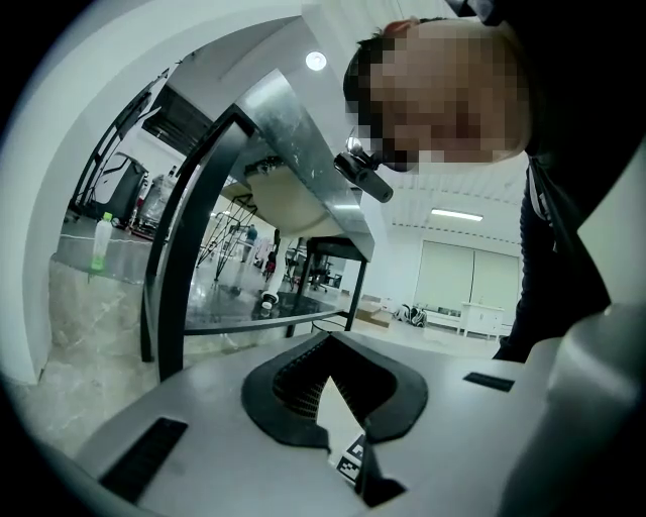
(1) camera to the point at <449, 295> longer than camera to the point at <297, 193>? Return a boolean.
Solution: True
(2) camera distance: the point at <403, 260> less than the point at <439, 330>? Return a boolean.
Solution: False
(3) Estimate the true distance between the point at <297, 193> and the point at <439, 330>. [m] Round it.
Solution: 4.7 metres.
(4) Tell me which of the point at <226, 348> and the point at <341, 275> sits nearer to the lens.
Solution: The point at <226, 348>.
